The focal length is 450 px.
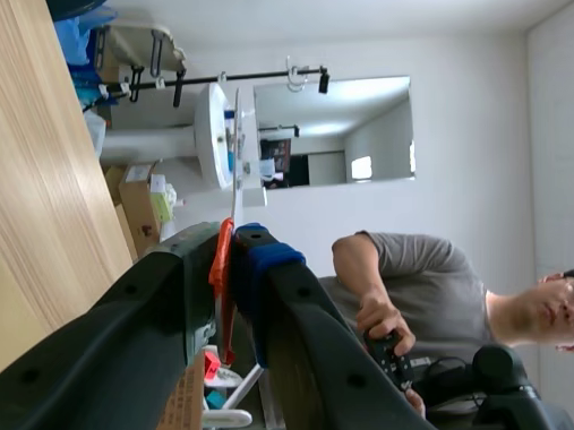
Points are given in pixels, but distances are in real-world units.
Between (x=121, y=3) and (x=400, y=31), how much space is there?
135.5 centimetres

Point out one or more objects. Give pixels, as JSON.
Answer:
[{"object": "white paddle", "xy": [238, 149]}, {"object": "orange handle", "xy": [222, 285]}]

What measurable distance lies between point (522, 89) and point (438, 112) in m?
0.468

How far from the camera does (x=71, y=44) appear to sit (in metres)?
1.536

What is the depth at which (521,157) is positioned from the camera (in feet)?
8.089

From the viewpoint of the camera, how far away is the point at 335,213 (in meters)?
2.495

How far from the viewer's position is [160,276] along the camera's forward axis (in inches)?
3.51

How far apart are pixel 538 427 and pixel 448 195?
5.968 feet

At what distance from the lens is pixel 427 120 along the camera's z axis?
2447 millimetres

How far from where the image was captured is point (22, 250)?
35.0 cm

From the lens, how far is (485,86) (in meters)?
2.432

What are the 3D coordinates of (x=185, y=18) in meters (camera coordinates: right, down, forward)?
(-0.455, -0.874, 1.964)

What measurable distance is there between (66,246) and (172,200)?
5.590 ft

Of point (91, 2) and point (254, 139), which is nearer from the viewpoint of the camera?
point (91, 2)

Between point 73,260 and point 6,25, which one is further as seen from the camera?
point 73,260

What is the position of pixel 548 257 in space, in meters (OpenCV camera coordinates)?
(1.398, 0.228, 2.388)

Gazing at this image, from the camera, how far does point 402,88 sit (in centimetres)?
247.8

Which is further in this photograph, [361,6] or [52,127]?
[361,6]
